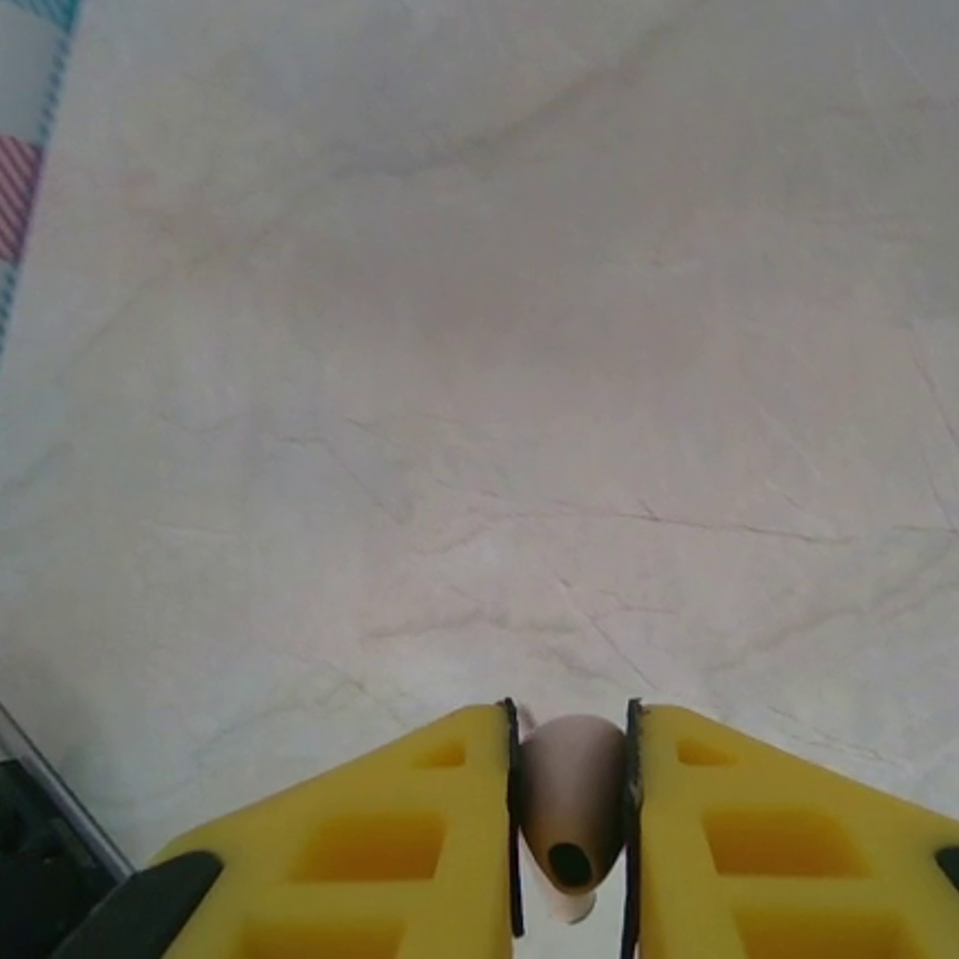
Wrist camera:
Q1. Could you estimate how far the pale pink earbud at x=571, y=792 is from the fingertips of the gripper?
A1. 0.7 centimeters

